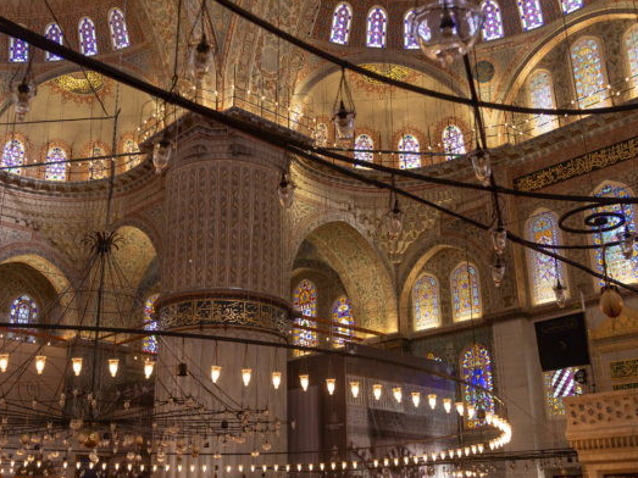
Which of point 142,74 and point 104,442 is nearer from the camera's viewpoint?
point 104,442

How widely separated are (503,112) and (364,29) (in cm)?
419

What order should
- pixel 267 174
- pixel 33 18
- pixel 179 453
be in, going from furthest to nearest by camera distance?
pixel 33 18
pixel 267 174
pixel 179 453

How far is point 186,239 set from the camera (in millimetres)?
16258

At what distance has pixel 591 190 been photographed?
18.0 m

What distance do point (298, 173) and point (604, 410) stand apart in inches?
449

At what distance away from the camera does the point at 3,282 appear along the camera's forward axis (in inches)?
844

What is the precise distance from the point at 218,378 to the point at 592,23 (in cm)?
1202

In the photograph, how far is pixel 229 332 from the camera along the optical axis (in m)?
15.5

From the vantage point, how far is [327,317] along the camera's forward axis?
22.3 metres

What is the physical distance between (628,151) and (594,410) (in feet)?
32.3

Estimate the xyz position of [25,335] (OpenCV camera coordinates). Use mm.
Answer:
(-7811, 2575, 20240)

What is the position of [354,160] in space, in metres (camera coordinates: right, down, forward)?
(0.20, -0.45, 4.40)

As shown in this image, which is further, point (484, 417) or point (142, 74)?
point (142, 74)

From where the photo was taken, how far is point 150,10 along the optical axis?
1854 cm

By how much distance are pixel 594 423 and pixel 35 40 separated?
7.90 m

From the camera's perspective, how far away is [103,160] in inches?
850

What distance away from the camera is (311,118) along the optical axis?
19713mm

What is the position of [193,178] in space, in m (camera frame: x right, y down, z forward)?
(-2.74, -1.31, 16.72)

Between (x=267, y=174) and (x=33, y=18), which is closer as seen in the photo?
(x=267, y=174)

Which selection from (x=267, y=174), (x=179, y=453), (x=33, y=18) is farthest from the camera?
(x=33, y=18)

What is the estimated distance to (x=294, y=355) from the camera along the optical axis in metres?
19.5

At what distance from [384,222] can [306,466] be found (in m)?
7.43
